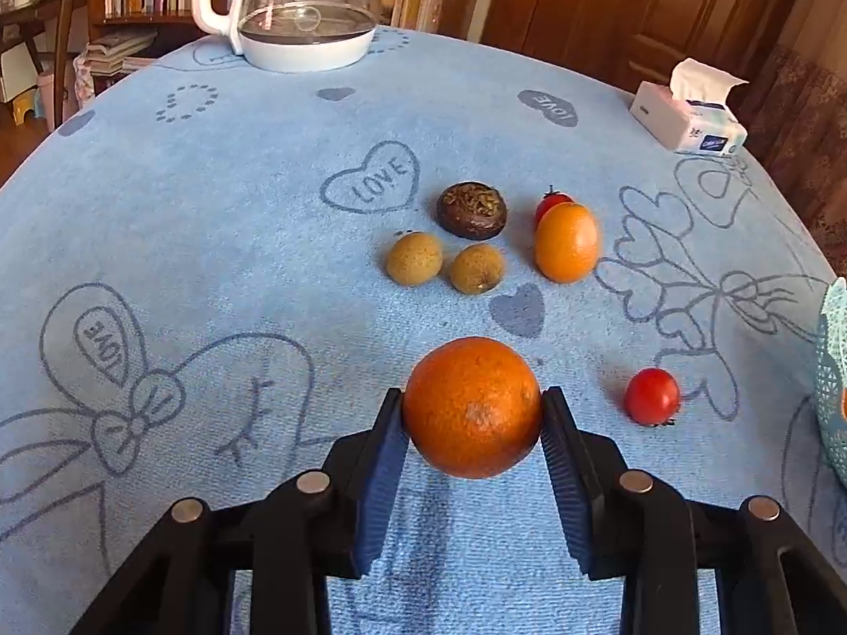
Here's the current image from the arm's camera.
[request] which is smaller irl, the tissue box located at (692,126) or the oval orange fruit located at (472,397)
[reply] the oval orange fruit
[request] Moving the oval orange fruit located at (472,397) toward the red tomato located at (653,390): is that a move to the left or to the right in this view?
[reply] right
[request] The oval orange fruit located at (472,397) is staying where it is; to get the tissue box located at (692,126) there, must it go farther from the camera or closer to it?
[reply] closer
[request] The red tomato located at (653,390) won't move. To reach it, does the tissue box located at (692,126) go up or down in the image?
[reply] down
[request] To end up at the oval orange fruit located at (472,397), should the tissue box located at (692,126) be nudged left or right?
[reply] left
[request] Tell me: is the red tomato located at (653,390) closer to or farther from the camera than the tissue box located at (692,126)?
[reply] closer
